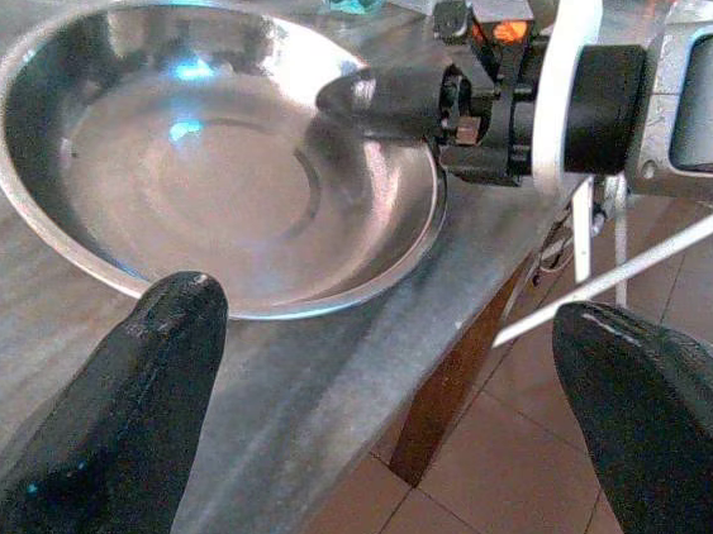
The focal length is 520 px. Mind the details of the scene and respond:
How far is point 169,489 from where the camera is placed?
74 millimetres

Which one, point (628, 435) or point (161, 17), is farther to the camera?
point (161, 17)

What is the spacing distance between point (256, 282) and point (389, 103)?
9.6 cm

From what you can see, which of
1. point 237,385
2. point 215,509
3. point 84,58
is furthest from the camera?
point 84,58

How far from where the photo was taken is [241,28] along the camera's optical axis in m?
0.234

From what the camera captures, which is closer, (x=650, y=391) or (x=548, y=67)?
(x=650, y=391)

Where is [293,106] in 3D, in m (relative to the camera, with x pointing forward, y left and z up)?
(0.244, 0.030, 0.076)

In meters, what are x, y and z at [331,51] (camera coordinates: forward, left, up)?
(0.241, 0.012, 0.101)

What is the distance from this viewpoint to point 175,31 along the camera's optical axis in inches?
8.71

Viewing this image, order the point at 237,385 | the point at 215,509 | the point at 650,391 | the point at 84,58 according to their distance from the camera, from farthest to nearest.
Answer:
the point at 84,58, the point at 237,385, the point at 215,509, the point at 650,391

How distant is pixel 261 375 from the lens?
15.7 cm

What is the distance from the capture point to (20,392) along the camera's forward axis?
135 mm

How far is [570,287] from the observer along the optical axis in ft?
4.151

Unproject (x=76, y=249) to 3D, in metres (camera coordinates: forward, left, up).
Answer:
(0.134, 0.073, 0.004)

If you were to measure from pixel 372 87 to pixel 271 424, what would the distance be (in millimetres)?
148

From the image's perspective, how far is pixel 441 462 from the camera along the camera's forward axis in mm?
860

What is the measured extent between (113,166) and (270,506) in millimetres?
140

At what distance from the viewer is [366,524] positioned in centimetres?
77.4

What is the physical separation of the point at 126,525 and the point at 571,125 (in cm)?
17.2

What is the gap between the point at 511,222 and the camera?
0.233 metres

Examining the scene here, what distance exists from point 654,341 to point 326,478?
94 mm

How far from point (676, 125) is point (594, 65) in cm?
3.4

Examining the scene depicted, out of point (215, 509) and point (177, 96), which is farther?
point (177, 96)
